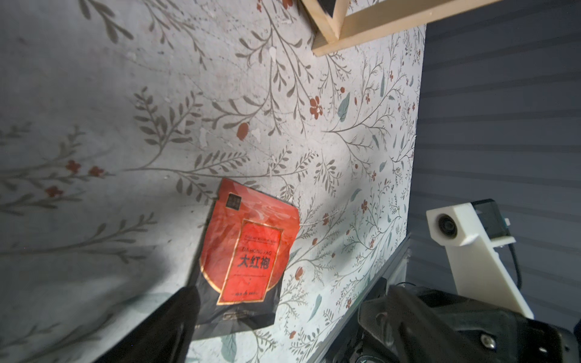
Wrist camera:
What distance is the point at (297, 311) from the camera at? 19.7 centimetres
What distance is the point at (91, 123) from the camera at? 7.9 centimetres
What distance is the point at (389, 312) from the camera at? 9.3 centimetres
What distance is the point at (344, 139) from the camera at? 22.4 centimetres
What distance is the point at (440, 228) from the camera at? 20.1 centimetres
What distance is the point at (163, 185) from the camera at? 9.9 centimetres
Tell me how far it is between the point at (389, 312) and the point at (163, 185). 12.1 centimetres
